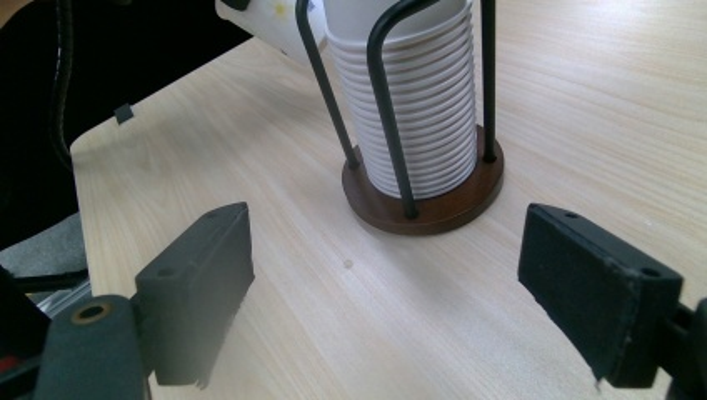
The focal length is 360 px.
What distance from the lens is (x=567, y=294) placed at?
8.0 centimetres

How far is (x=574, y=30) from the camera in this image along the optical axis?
317mm

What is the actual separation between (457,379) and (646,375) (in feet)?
0.353

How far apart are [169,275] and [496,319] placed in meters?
0.157

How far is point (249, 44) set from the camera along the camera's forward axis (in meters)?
0.503

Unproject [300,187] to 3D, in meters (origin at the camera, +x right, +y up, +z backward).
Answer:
(-0.039, 0.009, -0.276)

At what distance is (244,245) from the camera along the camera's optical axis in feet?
0.295

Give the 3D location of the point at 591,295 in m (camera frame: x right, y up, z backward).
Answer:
(0.048, -0.019, -0.072)

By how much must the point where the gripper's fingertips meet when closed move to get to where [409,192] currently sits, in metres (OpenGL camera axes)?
(0.022, 0.010, -0.085)

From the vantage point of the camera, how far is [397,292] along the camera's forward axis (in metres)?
0.198

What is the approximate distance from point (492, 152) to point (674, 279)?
170mm

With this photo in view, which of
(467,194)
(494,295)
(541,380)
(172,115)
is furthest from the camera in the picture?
(172,115)

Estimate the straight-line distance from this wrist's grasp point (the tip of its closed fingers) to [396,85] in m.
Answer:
0.083

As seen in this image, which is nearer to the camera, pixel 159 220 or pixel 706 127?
pixel 706 127

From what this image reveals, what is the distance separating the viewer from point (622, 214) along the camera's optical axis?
0.194 m

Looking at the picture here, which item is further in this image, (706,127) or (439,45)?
(706,127)

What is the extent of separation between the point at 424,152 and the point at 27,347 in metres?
0.516

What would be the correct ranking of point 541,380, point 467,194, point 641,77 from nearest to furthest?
point 541,380 → point 467,194 → point 641,77

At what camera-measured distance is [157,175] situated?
13.44 inches

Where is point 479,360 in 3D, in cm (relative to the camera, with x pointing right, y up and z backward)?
(5.8, -7.4, -16.5)

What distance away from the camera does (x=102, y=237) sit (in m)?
0.301

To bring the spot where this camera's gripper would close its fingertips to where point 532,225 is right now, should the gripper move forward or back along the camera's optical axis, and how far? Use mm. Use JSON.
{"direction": "back", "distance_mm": 22}

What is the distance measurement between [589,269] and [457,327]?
11.6 cm

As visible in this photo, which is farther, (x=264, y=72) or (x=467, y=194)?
(x=264, y=72)

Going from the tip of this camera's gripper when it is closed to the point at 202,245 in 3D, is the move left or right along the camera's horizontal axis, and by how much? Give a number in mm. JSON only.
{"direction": "left", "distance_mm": 40}

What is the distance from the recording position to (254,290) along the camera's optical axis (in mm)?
224

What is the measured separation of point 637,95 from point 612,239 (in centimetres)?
23.6
